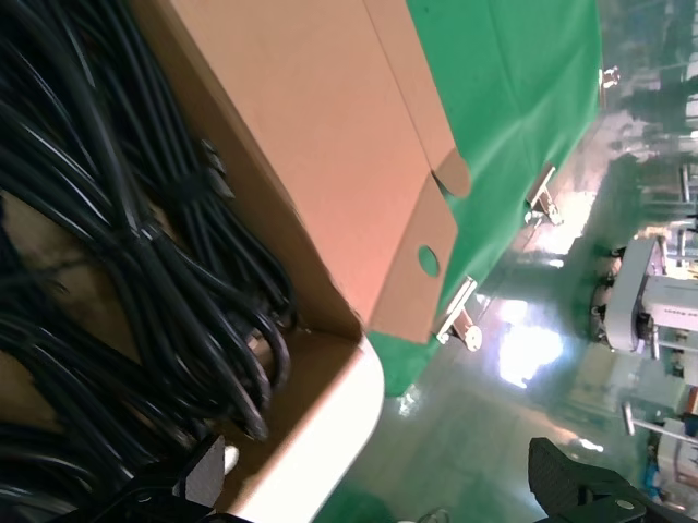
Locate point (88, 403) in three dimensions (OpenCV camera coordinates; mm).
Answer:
(-107, 57, 173)

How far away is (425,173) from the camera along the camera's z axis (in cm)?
34.8

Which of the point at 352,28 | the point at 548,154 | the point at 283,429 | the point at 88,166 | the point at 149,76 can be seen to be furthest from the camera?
the point at 548,154

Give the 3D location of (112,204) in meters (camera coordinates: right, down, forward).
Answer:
(-0.084, -0.021, 0.150)

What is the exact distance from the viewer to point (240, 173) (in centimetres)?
19.6

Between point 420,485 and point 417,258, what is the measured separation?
31.3cm

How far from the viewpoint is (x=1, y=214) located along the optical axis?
0.528 feet

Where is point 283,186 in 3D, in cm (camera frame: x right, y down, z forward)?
(-3.1, -3.6, 19.7)

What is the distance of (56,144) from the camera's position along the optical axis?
0.141 m

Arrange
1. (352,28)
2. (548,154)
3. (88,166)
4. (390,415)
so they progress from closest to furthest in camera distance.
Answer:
(88,166) → (352,28) → (390,415) → (548,154)

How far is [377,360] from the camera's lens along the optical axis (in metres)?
0.324

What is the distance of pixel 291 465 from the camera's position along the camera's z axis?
0.216 metres

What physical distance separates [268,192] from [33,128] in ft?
0.293

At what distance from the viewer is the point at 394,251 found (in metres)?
0.283

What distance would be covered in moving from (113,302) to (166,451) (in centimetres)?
7.3

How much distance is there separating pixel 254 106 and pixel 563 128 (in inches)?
19.21

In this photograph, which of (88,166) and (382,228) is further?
(382,228)

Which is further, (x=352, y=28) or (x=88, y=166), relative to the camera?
(x=352, y=28)

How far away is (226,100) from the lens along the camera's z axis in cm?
17.5

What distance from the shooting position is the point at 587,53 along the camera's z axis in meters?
0.572

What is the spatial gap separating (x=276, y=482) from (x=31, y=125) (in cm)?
18.1

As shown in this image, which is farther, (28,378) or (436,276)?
(436,276)

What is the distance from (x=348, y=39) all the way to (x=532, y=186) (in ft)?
1.077
